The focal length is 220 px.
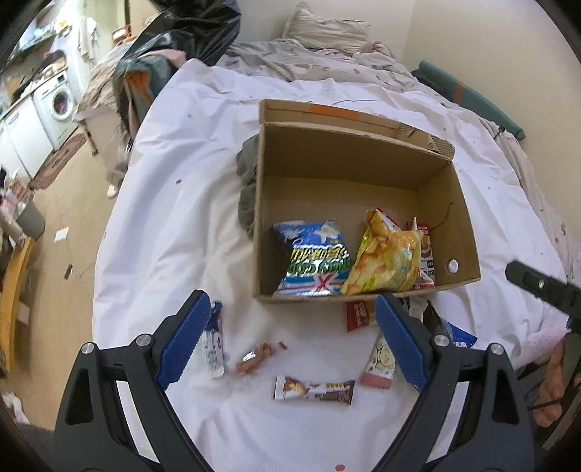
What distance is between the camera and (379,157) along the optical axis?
276 millimetres

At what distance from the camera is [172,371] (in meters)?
0.062

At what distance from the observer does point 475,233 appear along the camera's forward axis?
1.128 ft

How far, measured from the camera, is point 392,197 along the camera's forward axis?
341 millimetres

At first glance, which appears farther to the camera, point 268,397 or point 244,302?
point 244,302

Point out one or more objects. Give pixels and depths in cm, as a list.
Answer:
- brown wrapped bar (314, 389): 19.3 cm
- cardboard box (461, 232): 24.9 cm
- yellow chip bag (385, 263): 20.4 cm
- blue snack bag (314, 260): 23.0 cm
- small reddish packet (256, 358): 21.3 cm
- white bedsheet (163, 232): 28.9 cm

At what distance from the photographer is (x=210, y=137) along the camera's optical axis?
1.391ft

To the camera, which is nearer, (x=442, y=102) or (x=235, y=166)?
(x=235, y=166)

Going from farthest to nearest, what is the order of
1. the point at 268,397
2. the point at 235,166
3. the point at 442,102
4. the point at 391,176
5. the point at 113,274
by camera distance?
the point at 442,102, the point at 235,166, the point at 391,176, the point at 113,274, the point at 268,397

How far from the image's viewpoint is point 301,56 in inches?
33.20

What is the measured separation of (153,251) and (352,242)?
0.284m

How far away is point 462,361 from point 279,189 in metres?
0.296

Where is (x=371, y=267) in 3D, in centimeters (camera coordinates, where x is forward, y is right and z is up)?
(20.8, 7.8, -3.4)

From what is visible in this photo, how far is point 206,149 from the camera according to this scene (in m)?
0.400

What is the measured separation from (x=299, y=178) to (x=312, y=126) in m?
0.101

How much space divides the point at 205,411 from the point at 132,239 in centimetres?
25.2

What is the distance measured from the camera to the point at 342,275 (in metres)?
0.232

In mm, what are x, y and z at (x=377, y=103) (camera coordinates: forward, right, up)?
(664, 308, 465)
